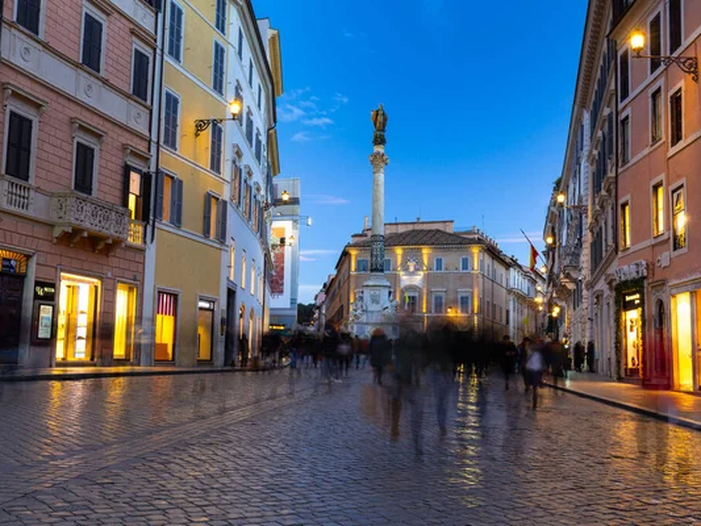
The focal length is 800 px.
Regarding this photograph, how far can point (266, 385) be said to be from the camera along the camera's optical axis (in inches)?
870

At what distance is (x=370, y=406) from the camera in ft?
52.3

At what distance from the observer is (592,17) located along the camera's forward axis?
37192mm

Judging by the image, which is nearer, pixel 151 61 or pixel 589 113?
pixel 151 61

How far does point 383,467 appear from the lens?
848 cm

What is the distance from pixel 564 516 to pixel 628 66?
26.2 metres

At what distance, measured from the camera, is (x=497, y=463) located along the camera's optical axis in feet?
29.7

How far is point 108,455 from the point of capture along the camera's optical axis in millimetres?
8498

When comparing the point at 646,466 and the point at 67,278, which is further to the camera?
the point at 67,278

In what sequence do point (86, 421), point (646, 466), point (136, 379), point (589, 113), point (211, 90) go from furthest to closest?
point (589, 113) > point (211, 90) > point (136, 379) > point (86, 421) > point (646, 466)

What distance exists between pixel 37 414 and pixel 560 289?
56.5 meters

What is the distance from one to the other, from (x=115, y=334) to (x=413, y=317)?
1990 cm

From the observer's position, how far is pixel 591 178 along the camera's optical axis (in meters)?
41.6

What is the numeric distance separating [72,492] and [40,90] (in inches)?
791

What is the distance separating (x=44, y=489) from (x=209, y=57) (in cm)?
3114

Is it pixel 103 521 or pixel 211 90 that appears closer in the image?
pixel 103 521

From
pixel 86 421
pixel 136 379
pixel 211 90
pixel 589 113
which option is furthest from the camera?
pixel 589 113

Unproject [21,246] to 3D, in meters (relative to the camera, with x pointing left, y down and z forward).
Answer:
(9.54, -0.48, 23.35)

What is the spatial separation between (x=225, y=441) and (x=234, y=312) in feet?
101

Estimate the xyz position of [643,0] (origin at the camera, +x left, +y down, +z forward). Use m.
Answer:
(-9.85, -8.81, 26.99)

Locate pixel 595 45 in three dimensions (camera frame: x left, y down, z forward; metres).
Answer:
(-12.10, -10.77, 39.75)

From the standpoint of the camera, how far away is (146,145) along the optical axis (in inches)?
1191

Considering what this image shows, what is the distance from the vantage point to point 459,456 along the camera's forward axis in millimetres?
9458
